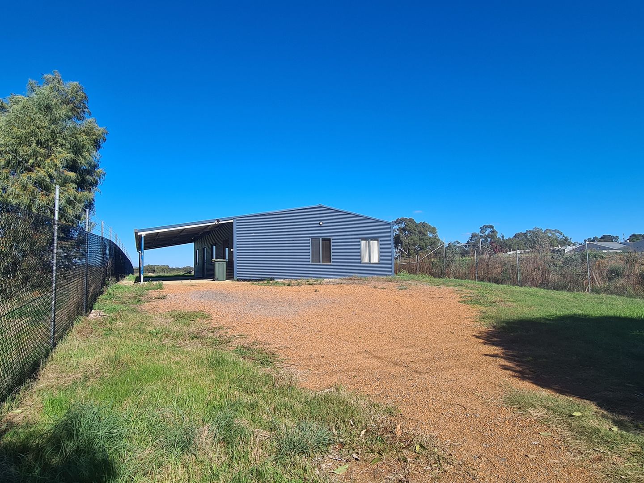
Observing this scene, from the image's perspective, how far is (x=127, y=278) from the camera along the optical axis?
2448cm

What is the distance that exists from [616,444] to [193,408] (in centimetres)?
324

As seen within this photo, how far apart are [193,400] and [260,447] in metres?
0.97

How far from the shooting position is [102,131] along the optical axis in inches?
853

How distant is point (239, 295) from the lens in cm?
1273

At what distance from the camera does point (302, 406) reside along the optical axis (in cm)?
353

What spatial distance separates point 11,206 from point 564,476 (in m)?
4.70

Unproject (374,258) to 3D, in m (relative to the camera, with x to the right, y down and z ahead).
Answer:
(2.99, 0.95, 22.44)

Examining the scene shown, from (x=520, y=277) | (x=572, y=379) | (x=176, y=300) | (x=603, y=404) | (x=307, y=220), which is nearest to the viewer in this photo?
(x=603, y=404)

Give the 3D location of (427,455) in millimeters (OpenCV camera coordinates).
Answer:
(740, 1507, 2795)

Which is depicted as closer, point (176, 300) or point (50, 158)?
point (176, 300)

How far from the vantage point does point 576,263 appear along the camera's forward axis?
15508mm

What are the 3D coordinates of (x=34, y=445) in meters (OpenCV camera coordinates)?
(-1.90, 1.35, 2.63)

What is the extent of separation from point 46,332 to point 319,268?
16.9m

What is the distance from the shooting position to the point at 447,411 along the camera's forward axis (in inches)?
141

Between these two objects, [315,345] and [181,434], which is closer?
[181,434]

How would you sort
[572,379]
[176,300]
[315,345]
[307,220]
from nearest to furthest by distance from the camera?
[572,379]
[315,345]
[176,300]
[307,220]

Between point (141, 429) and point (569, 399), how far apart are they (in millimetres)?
3834

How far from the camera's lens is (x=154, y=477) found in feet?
7.93

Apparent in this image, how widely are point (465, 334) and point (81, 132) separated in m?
21.8

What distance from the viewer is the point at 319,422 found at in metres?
3.23

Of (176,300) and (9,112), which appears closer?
(176,300)

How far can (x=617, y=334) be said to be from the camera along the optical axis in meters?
6.61
